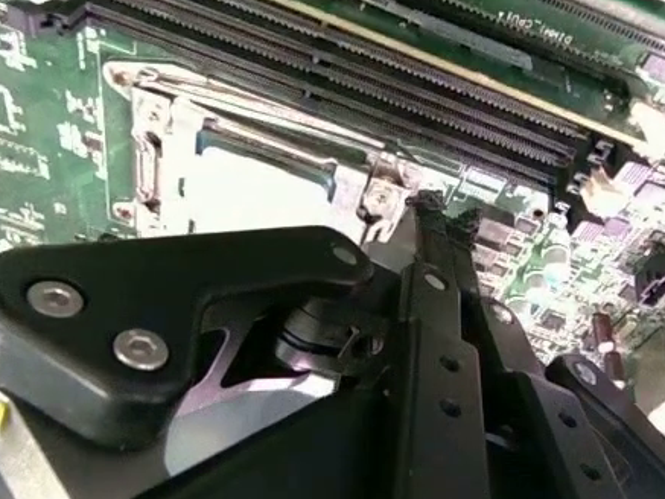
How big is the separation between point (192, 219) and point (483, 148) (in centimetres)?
9.8

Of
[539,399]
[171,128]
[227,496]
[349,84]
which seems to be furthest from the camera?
[171,128]

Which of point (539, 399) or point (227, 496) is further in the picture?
point (539, 399)

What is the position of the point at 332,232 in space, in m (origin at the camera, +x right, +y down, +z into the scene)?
(0.000, -0.003, 0.121)

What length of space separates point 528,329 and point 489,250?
0.046 m

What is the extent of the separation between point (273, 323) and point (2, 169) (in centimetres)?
15.7

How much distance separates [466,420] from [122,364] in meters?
0.043

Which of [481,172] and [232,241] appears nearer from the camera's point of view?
[232,241]

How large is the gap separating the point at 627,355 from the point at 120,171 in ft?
0.605

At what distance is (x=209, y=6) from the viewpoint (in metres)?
0.153

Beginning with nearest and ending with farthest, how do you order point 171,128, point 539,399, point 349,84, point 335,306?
point 539,399
point 335,306
point 349,84
point 171,128

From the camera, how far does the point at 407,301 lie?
113mm

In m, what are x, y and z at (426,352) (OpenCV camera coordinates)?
(0.014, 0.015, 0.090)

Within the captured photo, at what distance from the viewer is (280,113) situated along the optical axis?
169 mm

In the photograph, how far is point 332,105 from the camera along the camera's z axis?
164 mm

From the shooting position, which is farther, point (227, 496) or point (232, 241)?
point (232, 241)

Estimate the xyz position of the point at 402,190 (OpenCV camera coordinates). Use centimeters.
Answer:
(2.1, -1.7, 17.6)

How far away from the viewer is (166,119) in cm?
17.7

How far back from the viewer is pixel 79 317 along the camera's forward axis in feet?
0.243

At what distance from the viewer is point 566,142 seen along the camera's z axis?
151 mm

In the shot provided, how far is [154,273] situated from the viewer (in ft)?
0.285

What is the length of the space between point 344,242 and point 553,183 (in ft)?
0.230

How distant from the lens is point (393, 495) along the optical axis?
2.48 inches
